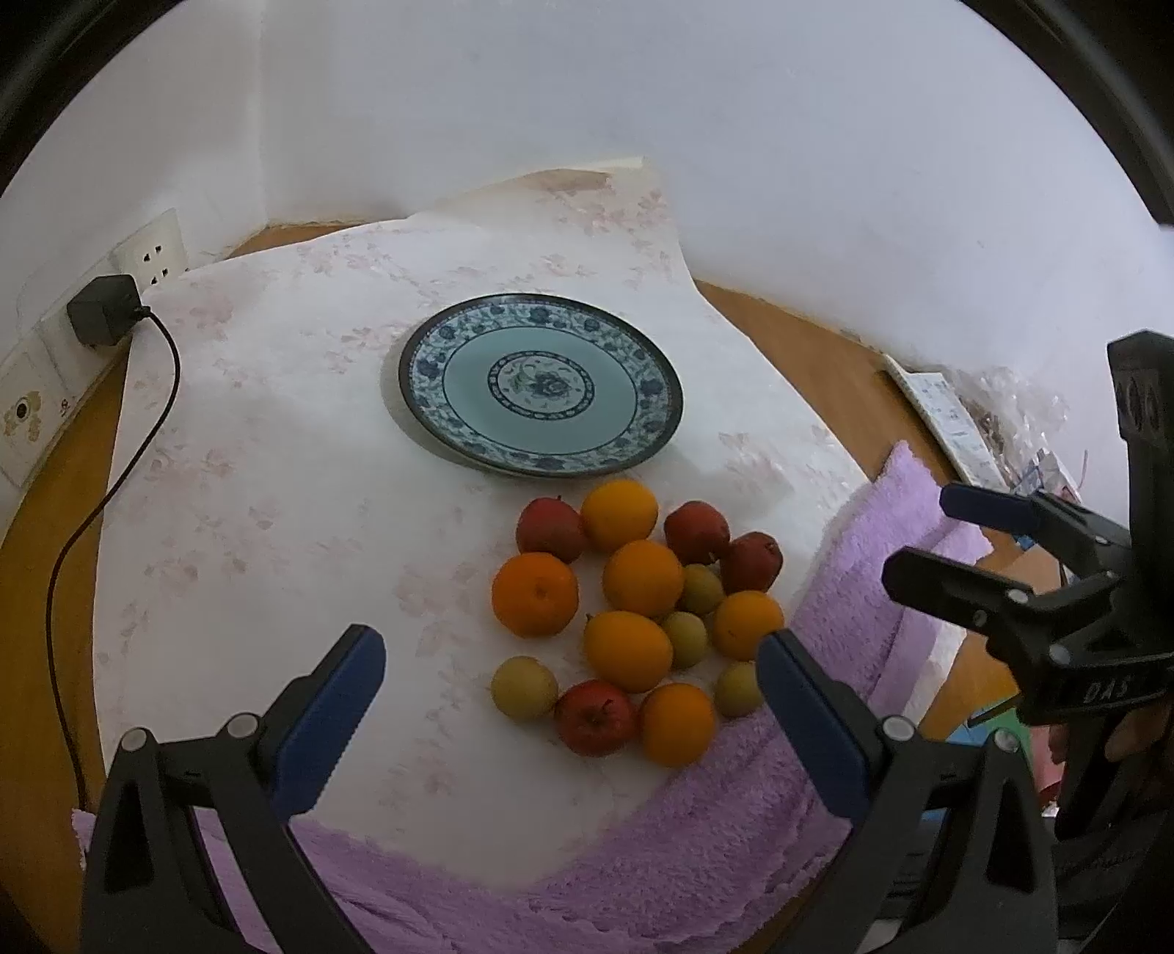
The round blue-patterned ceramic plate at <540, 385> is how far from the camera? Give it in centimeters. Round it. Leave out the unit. 28
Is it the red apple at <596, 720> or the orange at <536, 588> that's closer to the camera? red apple
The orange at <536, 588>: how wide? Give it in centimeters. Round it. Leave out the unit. 4
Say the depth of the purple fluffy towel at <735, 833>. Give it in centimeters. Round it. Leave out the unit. 14
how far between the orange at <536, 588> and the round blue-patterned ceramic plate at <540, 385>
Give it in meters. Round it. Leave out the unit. 0.15
